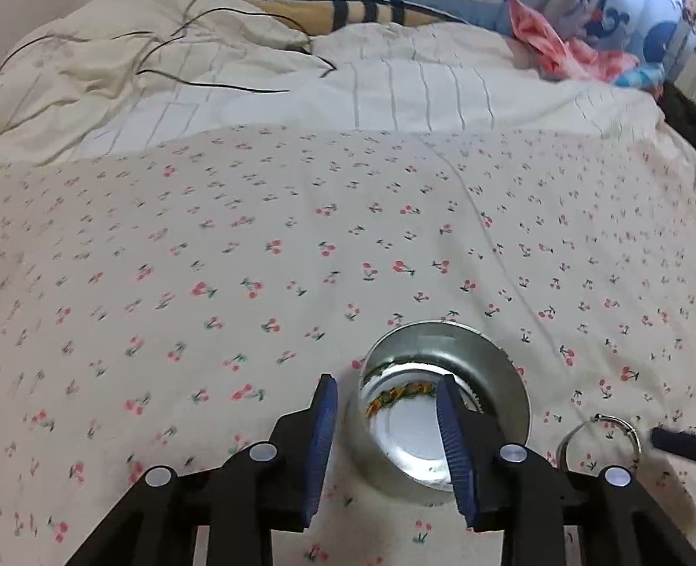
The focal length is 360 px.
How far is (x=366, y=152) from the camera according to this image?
0.396 m

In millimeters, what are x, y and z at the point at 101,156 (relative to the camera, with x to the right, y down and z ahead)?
(-334, -170, 373)

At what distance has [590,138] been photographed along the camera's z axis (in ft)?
1.581

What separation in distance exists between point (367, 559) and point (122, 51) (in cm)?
75.0

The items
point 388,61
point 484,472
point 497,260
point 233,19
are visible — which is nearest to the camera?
point 484,472

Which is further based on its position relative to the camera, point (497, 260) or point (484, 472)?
point (497, 260)

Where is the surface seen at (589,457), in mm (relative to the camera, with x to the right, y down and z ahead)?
(160, 118, 178)

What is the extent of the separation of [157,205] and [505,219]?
1.140 feet

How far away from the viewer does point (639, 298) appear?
0.867 feet

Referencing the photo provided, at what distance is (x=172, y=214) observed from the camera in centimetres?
30.2

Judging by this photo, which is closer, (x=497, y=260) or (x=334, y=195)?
(x=497, y=260)

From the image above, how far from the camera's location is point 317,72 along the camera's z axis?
0.528 metres

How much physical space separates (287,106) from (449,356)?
39.5cm

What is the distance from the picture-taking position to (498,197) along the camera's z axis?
13.73 inches

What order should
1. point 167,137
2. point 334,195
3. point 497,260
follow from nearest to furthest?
point 497,260 → point 334,195 → point 167,137

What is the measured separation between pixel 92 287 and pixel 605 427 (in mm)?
403

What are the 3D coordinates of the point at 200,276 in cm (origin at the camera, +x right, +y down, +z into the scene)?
(-11.1, -0.6, 25.3)

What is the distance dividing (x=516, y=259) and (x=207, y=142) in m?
0.363

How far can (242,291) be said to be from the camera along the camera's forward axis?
0.248 metres

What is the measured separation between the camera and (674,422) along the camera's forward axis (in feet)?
0.626

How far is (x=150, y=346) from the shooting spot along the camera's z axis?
8.25 inches

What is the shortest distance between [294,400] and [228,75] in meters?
0.540

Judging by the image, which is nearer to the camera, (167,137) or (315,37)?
(167,137)
